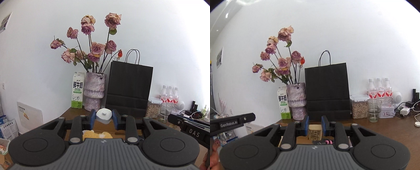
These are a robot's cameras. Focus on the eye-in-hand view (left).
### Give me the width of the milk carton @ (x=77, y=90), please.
~7.1 centimeters

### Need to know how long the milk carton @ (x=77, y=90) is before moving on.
~23.6 centimeters

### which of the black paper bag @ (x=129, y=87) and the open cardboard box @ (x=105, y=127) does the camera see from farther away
the black paper bag

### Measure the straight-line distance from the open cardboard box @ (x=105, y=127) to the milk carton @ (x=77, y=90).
~31.4 centimeters

